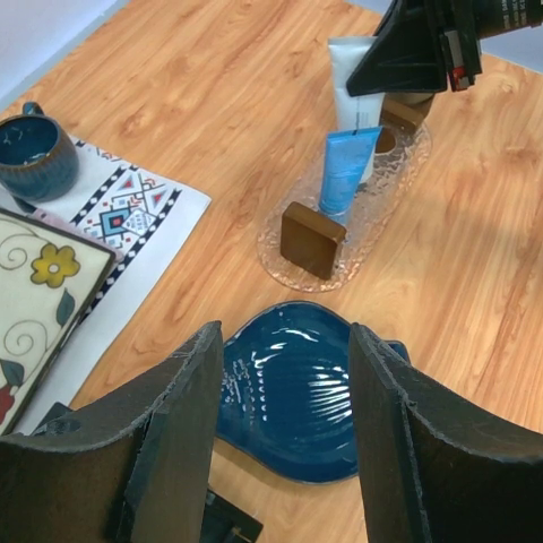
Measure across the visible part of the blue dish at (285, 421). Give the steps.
True span ≈ 15.2 cm
Edges: (278, 304), (289, 477)
Apparent span = sqrt((289 - 278)^2 + (477 - 304)^2) = 173 px
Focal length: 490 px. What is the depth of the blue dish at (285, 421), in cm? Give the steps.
Distance from the camera = focal length * true span / apparent span = 490 * 15.2 / 173 = 43.1 cm
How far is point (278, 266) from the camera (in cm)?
51.4
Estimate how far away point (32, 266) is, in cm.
48.9
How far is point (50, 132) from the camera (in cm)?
52.4
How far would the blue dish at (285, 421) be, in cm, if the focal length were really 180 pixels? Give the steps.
Distance from the camera = focal length * true span / apparent span = 180 * 15.2 / 173 = 15.8 cm
